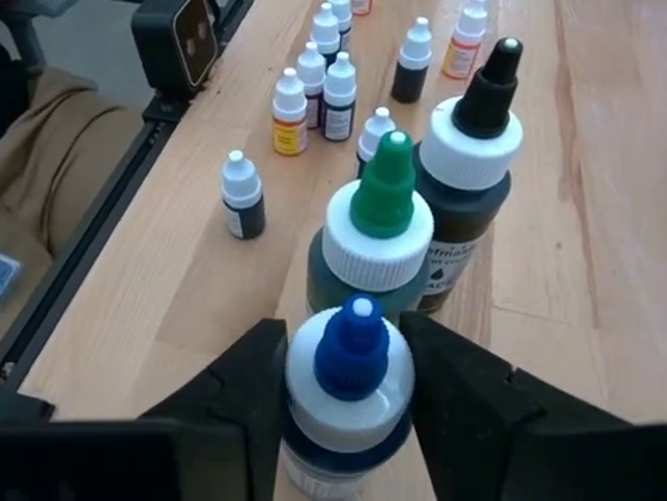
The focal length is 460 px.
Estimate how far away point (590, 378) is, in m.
0.19
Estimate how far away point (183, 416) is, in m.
0.06
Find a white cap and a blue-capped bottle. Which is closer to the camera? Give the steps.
White cap: at (239, 184), depth ≈ 19.7 cm
Blue-capped bottle: at (348, 360), depth ≈ 8.3 cm
Depths: 8.3 < 19.7
Closer to the camera: blue-capped bottle
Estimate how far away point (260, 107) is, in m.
0.28
